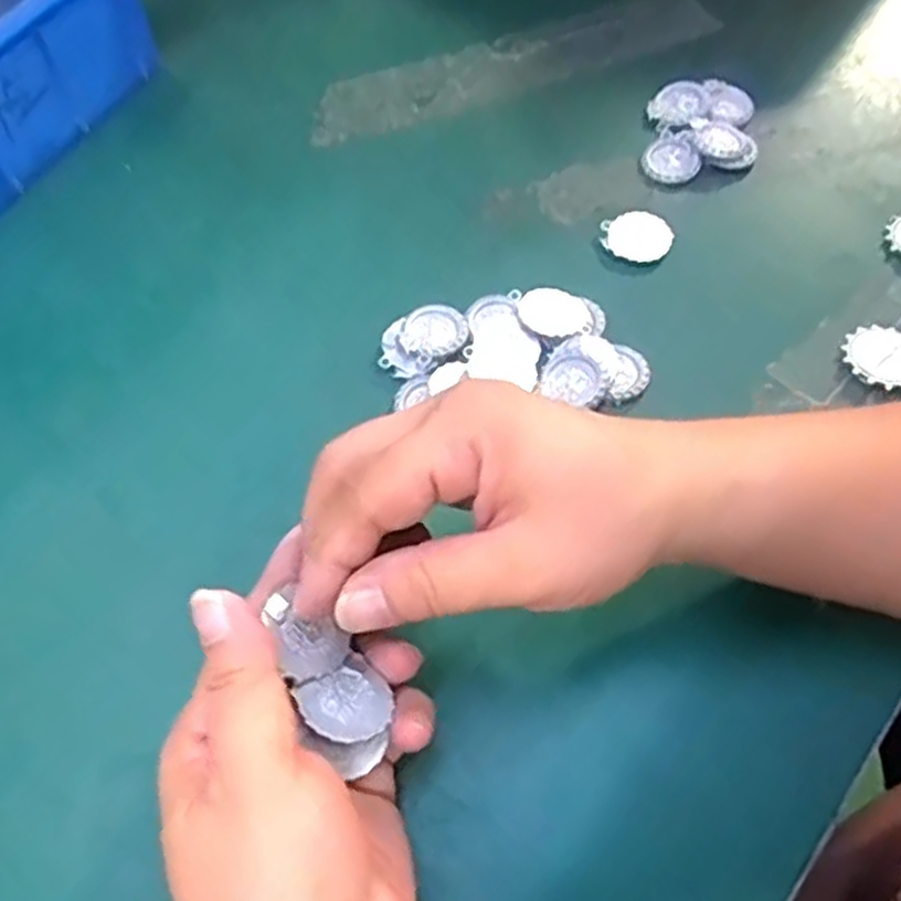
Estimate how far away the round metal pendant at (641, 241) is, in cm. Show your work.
Endpoints: (599, 237), (675, 237)
Physical span ~ 3.5 cm
Span in pixels = 675 - 599 = 76 px
Focal length ~ 850 px
Depth = focal length * physical span / span in pixels = 850 * 3.5 / 76 = 39.1 cm
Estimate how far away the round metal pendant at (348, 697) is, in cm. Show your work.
Endpoints: (309, 727), (386, 681)
Physical span ~ 2.6 cm
Span in pixels = sqrt((386 - 309)**2 + (727 - 681)**2) = 90 px
Depth = focal length * physical span / span in pixels = 850 * 2.6 / 90 = 24.6 cm
